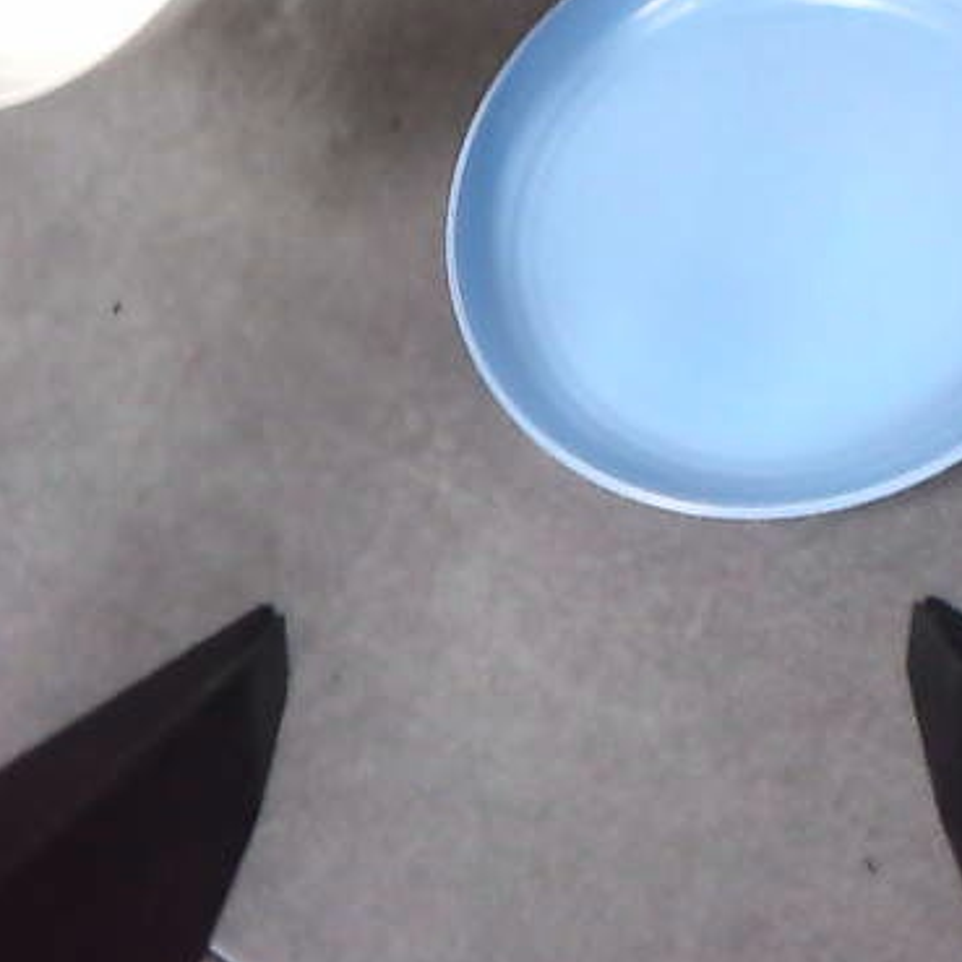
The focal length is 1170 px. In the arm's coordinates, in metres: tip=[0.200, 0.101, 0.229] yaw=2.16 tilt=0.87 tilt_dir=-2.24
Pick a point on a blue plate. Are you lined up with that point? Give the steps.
Blue plate: pixel (793, 194)
Going straight down, the gripper lands at: (867, 811)
Offset right in the image ~ -0.004 m
Offset up in the image ~ 0.176 m
Image right, in the arm's axes = (cos(yaw), sin(yaw)) = (cos(2.16), sin(2.16)) = (-0.556, 0.831)
Image up, in the arm's axes = (-sin(yaw), cos(yaw)) = (-0.831, -0.556)
Move = offset right * image right + offset up * image up = -0.004 * (-0.556, 0.831) + 0.176 * (-0.831, -0.556) = (-0.144, -0.101) m
New position = tip + move = (0.200, 0.101) + (-0.144, -0.101) = (0.056, 0.000) m
Length of the move = sqrt((-0.144)**2 + (-0.101)**2) = 0.176 m
Lined up (within 0.02 m)? 0.176 >= 0.02, so no
